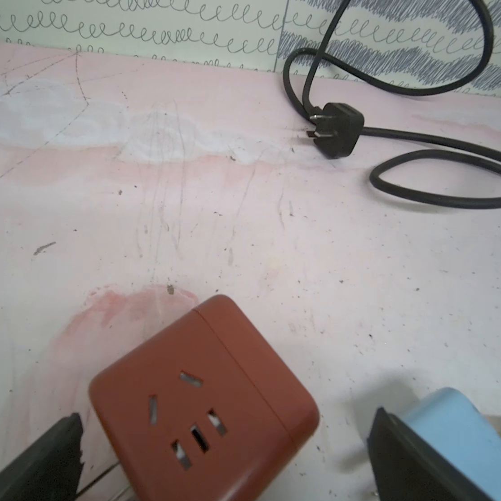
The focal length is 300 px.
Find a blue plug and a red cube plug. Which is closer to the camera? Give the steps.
Blue plug: pixel (464, 448), depth ≈ 12.2 cm
Red cube plug: pixel (204, 419), depth ≈ 9.0 cm
Depths: 9.0 < 12.2
Closer: red cube plug
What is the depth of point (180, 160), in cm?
24.5
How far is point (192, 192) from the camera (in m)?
0.226
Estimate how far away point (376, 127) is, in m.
0.292
